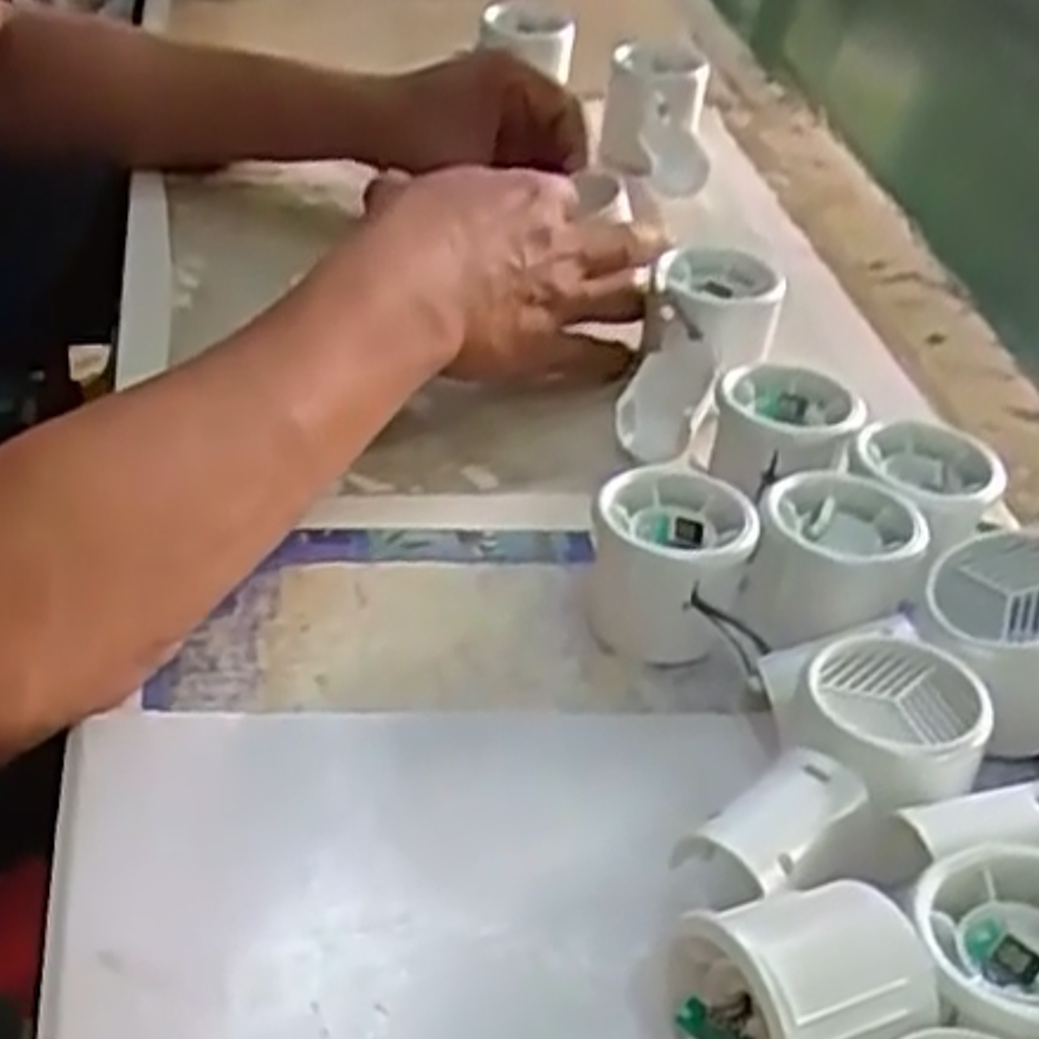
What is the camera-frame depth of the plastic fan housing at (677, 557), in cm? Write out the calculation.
Opposite edges: (674, 463), (674, 666)
Actual span across the line of sight: about 7.4 cm
Span in the image = 666 - 463 = 203 px
Focal length: about 1470 px
Distance from the camera = focal length * actual span / span in the image = 1470 * 7.4 / 203 = 53.6 cm
